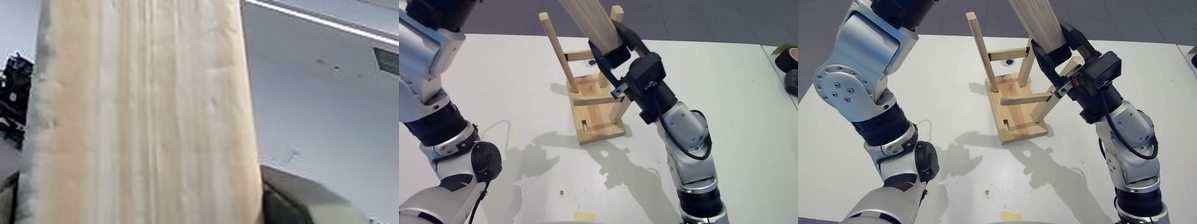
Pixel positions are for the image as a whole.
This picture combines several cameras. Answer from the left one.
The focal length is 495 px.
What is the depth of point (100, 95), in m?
0.086
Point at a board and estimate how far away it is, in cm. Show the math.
Position in the image: (139, 51)
Opposite edges: (38, 56), (242, 41)
Apparent size = sqrt((242 - 38)^2 + (56 - 41)^2) = 205 px
Physical size ≈ 3.8 cm
Distance = focal length * physical size / apparent size = 495 * 3.8 / 205 = 9.2 cm
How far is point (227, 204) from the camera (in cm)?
8.0
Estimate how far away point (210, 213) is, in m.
0.079
